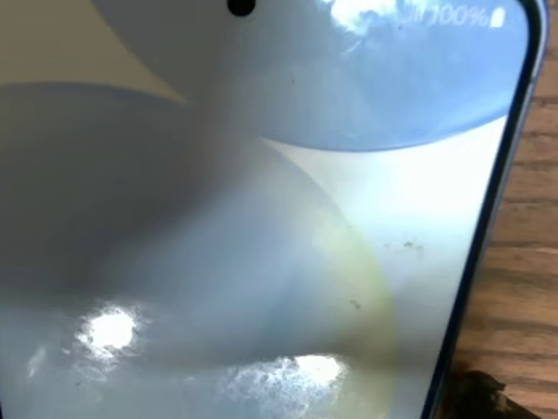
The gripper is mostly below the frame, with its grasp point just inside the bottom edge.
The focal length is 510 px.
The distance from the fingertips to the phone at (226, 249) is 38 millimetres.
